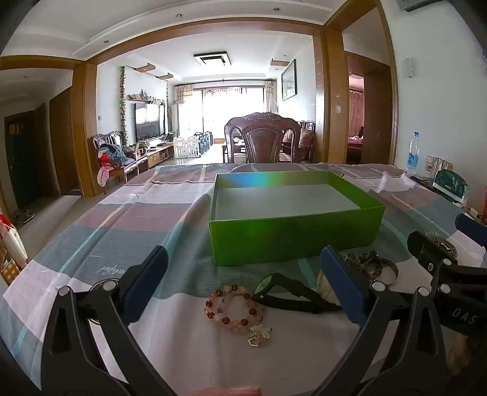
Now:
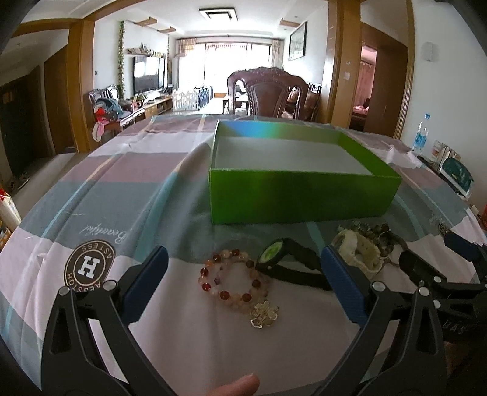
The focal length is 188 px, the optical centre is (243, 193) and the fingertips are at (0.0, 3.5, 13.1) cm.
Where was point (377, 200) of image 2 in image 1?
[365, 230]
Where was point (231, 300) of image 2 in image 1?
[231, 324]
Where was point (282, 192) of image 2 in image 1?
[276, 235]
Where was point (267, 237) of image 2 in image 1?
[262, 274]
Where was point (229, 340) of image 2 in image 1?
[230, 355]
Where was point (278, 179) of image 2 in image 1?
[272, 225]
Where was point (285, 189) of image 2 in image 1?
[278, 232]
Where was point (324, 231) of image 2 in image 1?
[314, 265]
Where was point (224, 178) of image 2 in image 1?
[223, 228]
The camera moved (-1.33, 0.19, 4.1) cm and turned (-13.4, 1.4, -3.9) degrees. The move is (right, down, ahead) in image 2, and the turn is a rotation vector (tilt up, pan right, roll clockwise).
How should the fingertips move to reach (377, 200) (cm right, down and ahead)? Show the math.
Same point in image 1: (365, 230)
Lens distortion: too large to triangulate
Depth by eye ≈ 22.1 cm
Right of the camera ≈ 19.3 cm
Down from the camera ≈ 1.0 cm
Offset = (right, down, depth) − fingertips = (19.3, 1.0, 22.1) − (0.0, 3.5, 13.1) = (19.3, -2.5, 9.0) cm
Between the fingers? no
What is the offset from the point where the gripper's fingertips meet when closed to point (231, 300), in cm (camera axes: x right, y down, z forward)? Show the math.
Same point in image 1: (231, 324)
Lens distortion: too large to triangulate
Depth by eye ≈ 13.7 cm
Right of the camera ≈ -1.0 cm
Down from the camera ≈ 8.8 cm
Offset = (right, down, depth) − fingertips = (-1.0, 8.8, 13.7) − (0.0, 3.5, 13.1) = (-1.0, 5.3, 0.6) cm
Between the fingers? no
